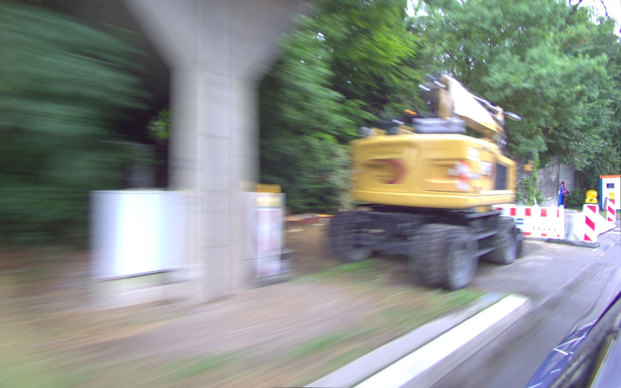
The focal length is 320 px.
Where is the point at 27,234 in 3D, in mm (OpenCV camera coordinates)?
(-4466, 688, 5149)

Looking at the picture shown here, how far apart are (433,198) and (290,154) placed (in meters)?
4.03

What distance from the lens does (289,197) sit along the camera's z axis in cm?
1019

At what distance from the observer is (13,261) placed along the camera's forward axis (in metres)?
4.84

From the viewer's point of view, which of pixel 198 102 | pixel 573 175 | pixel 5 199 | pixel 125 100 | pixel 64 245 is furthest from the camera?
pixel 573 175

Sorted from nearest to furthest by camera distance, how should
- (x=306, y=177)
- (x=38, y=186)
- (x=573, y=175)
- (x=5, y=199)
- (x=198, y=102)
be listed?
(x=198, y=102) < (x=5, y=199) < (x=38, y=186) < (x=306, y=177) < (x=573, y=175)

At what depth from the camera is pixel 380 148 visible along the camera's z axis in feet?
19.6

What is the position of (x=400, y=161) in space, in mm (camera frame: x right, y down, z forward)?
(1664, -488, 5658)

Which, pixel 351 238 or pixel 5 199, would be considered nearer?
pixel 5 199

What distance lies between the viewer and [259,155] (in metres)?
7.78

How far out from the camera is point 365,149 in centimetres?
631

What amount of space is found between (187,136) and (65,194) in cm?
234

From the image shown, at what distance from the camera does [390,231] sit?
19.5ft

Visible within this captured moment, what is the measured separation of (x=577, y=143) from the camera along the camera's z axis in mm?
21783

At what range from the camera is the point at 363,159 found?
636cm

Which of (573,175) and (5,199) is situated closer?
(5,199)

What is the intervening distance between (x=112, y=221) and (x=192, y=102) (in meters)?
1.79

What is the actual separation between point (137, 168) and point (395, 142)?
5.74m

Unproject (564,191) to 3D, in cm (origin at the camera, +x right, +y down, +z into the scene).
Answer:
(2343, 13, 2912)

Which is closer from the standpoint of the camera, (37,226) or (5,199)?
(5,199)

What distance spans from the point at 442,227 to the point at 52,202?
597 centimetres

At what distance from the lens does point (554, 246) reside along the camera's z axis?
8.83 meters

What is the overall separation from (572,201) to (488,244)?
102ft
